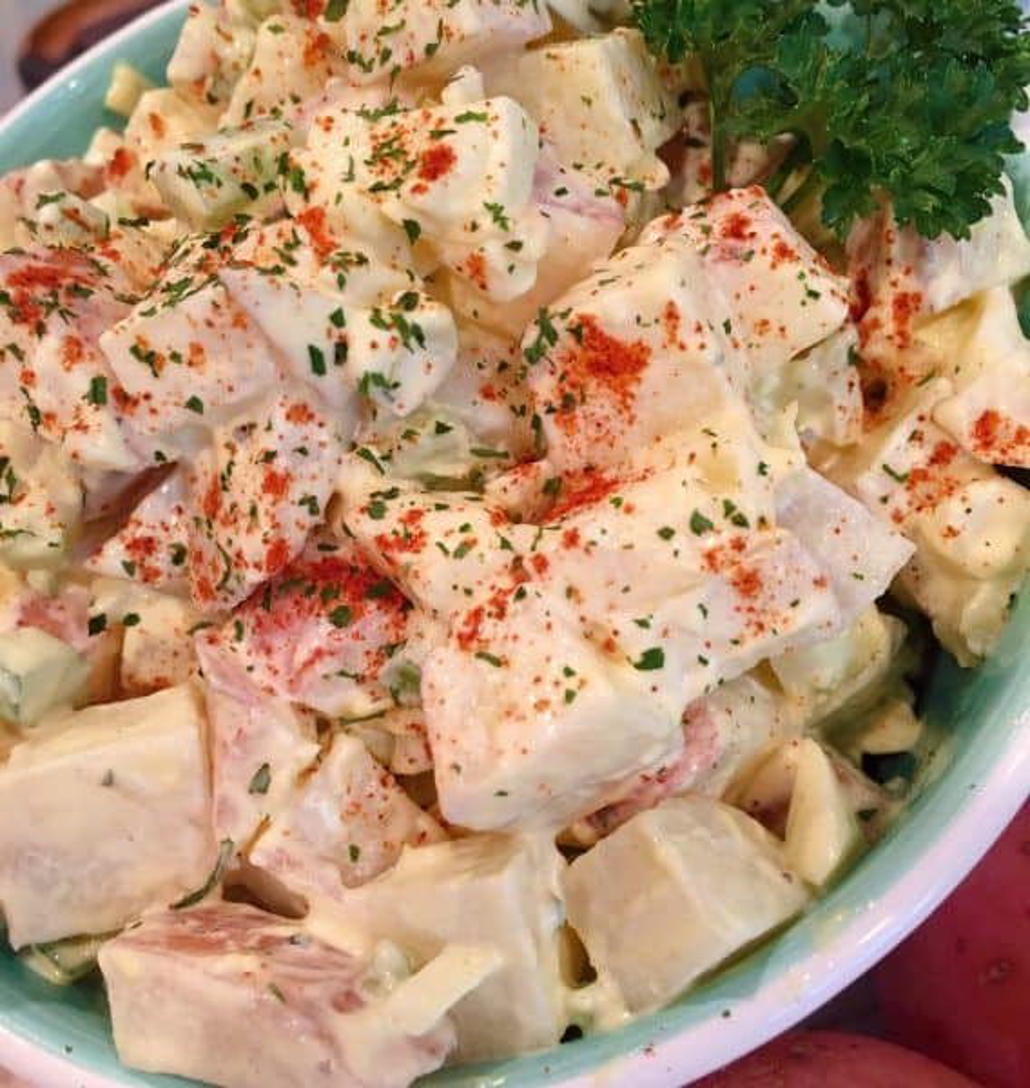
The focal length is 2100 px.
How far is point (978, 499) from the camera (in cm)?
28.2
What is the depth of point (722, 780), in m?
0.281
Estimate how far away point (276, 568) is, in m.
0.287
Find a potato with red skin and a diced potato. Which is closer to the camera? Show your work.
Potato with red skin: at (835, 1065), depth ≈ 31.0 cm
Diced potato: at (677, 896), depth ≈ 26.3 cm
Depths: 26.3 < 31.0
Answer: diced potato
